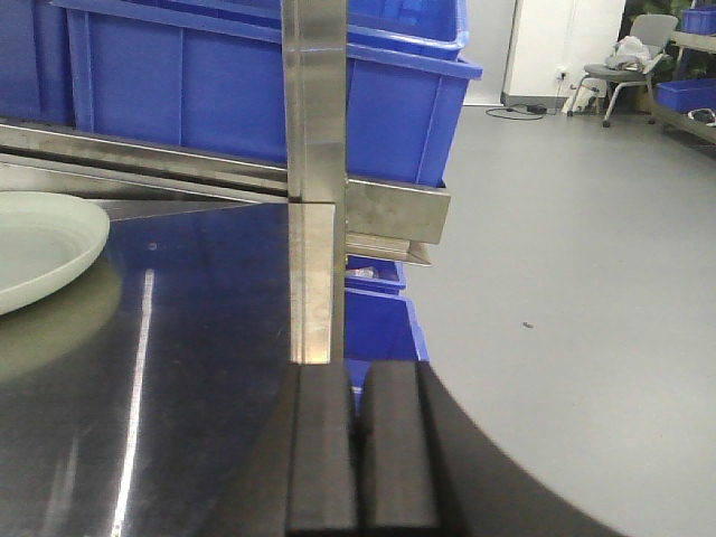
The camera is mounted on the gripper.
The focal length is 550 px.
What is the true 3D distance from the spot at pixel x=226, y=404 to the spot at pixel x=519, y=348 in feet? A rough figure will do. Best guess: 5 ft.
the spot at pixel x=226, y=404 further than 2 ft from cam No.
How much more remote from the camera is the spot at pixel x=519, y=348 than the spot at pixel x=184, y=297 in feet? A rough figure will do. About 4 ft.
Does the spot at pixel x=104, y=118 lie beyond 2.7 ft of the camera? No.
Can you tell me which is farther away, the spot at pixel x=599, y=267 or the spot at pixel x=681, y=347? The spot at pixel x=599, y=267 lies farther out.
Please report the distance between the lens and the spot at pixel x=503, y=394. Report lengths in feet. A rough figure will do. 5 ft, roughly.
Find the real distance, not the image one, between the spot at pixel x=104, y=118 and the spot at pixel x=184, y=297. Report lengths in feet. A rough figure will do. Just about 1 ft.
